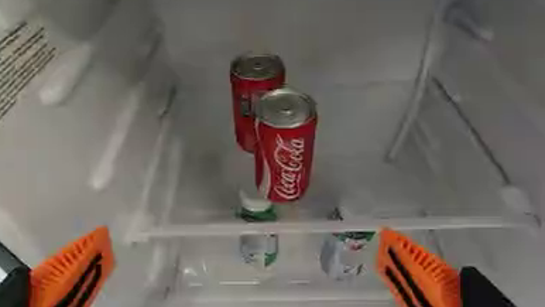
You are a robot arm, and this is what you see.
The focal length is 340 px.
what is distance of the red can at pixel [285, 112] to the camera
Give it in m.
0.290 m
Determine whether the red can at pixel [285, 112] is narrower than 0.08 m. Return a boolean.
True
